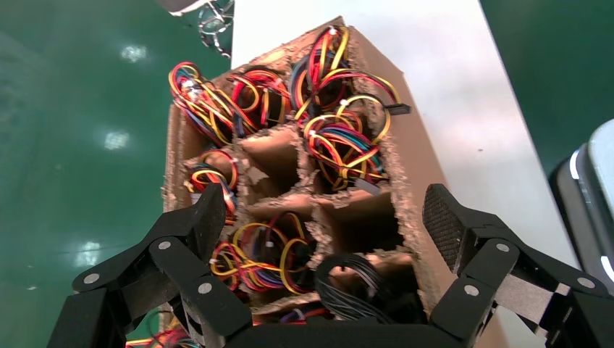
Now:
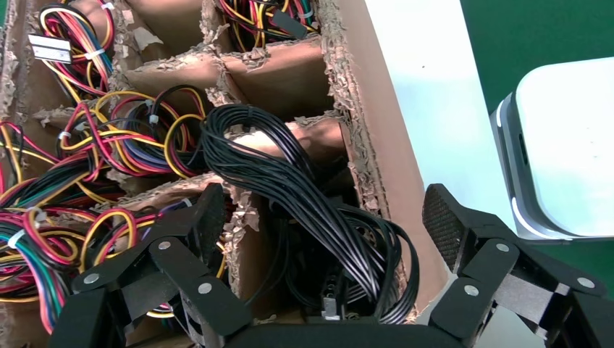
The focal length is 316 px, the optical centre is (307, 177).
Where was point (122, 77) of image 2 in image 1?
[244, 211]
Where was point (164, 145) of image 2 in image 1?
[281, 269]
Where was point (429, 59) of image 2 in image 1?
[485, 142]
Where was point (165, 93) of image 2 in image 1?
[276, 220]
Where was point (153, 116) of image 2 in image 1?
[269, 242]
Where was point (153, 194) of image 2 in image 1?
[275, 306]
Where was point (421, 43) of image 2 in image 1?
[476, 129]
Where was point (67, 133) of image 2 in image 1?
[215, 260]
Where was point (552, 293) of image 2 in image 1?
on the gripper
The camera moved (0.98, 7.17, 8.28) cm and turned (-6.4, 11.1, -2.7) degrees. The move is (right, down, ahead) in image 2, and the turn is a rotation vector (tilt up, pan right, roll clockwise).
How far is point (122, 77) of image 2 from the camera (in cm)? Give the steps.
Same point in image 1: (244, 211)
Lens distortion: small
Without the rotation = (244, 211) rotated by (6.4, -11.1, 2.7) degrees = (177, 172)
Disparity in y = 172 - 77 = 95 px
Pixels from centre = 172 - 177 = -5 px
Depth = (focal length · move down - pixels from centre · move ahead) / disparity = (316 · 7.17 - (-5) · 8.28) / 95 = (2265.72 - (-41.4)) / 95 = 2307.12 / 95 = 24.3 cm
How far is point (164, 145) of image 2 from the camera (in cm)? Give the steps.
Same point in image 1: (281, 269)
Lens distortion: small
Without the rotation = (281, 269) rotated by (6.4, -11.1, 2.7) degrees = (215, 232)
Disparity in y = 232 - 145 = 87 px
Pixels from centre = 232 - 177 = 55 px
Depth = (focal length · move down - pixels from centre · move ahead) / disparity = (316 · 7.17 - 55 · 8.28) / 87 = (2265.72 - 455.4) / 87 = 1810.32 / 87 = 20.8 cm
